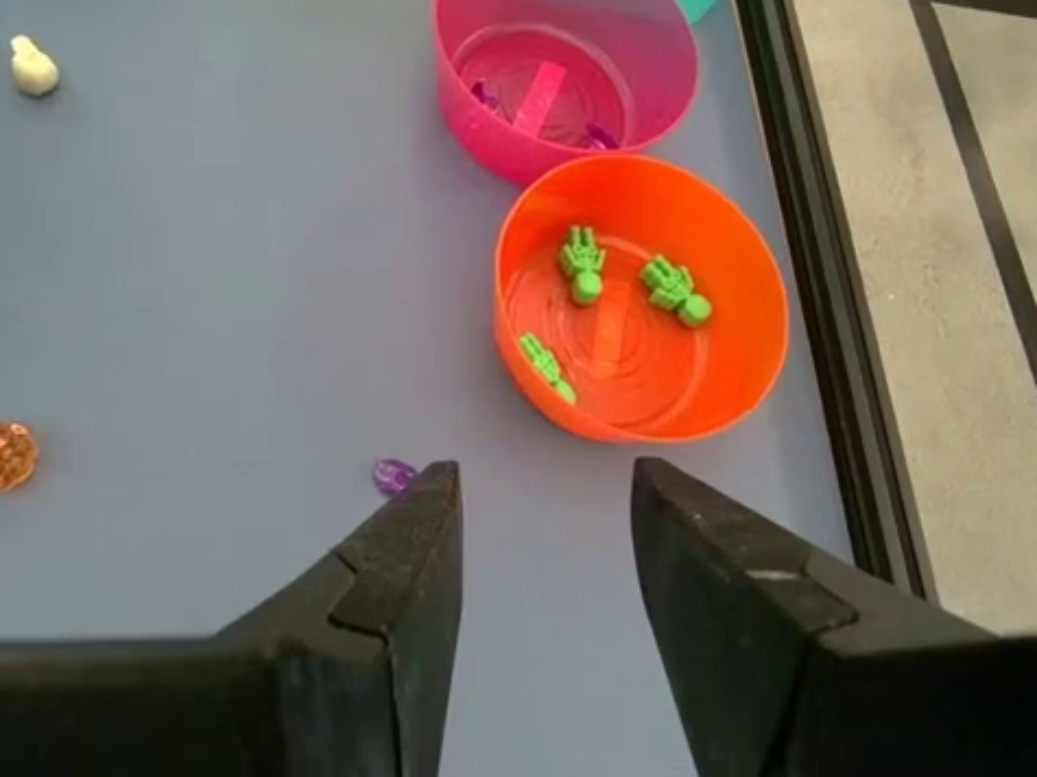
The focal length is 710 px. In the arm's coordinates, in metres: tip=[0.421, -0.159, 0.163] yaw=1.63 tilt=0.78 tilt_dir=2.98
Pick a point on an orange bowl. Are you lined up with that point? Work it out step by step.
Orange bowl: pixel (640, 297)
Spot straight below the gripper: (408, 600)
Error right in the image ≈ 0.096 m
Error up in the image ≈ 0.130 m
Image right, in the arm's axes = (cos(yaw), sin(yaw)) = (cos(1.63), sin(1.63)) = (-0.059, 0.998)
Image up, in the arm's axes = (-sin(yaw), cos(yaw)) = (-0.998, -0.059)
Move = error right * image right + error up * image up = 0.096 * (-0.059, 0.998) + 0.130 * (-0.998, -0.059) = (-0.135, 0.088) m
New position = tip + move = (0.421, -0.159) + (-0.135, 0.088) = (0.286, -0.071) m
Distance to move = sqrt((-0.135)^2 + 0.088^2) = 0.161 m
Lined up (within 0.02 m)? 0.161 >= 0.02, so no
